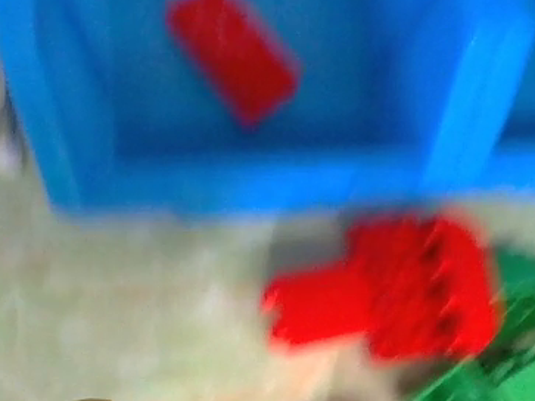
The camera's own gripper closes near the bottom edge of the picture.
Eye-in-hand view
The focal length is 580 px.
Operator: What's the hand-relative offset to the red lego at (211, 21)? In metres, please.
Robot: 0.054 m left, 0.020 m up and 0.206 m forward from the fingertips.
